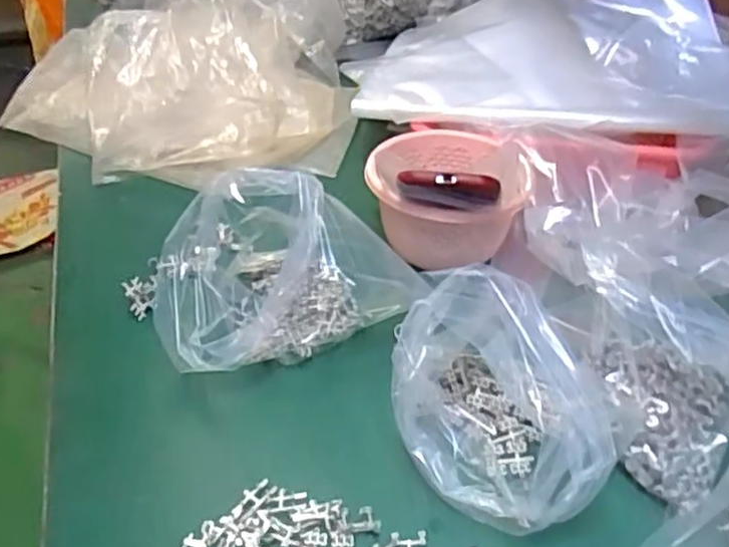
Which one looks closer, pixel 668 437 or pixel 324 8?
pixel 668 437

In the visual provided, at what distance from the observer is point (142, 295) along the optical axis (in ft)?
2.01

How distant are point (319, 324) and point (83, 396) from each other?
19.0 cm

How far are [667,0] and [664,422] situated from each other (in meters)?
0.58

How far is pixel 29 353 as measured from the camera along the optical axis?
5.284 feet

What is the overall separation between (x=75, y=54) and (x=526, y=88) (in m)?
0.63

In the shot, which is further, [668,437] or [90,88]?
[90,88]

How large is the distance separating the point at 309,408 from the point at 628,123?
0.41 metres

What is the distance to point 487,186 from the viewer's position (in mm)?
560

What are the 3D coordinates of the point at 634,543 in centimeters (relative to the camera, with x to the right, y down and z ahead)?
(16.9, 16.9, 44.9)

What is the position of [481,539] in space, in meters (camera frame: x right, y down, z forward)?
(0.074, 0.167, 0.450)

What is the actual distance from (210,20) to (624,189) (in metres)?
0.53

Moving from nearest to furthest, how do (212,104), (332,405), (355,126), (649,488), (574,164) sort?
(649,488), (332,405), (574,164), (212,104), (355,126)

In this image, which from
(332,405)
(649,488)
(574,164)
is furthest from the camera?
(574,164)

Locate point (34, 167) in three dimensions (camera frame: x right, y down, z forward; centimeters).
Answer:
(-98.4, -31.7, 212.4)

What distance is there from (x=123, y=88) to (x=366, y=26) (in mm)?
406

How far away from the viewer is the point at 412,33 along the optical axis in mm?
921

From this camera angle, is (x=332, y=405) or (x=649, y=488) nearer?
(x=649, y=488)

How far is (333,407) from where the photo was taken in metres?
0.54

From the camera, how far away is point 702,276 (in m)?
0.53

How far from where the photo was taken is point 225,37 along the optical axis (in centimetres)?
86.9

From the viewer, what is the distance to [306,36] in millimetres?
968

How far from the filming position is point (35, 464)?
1.41 metres
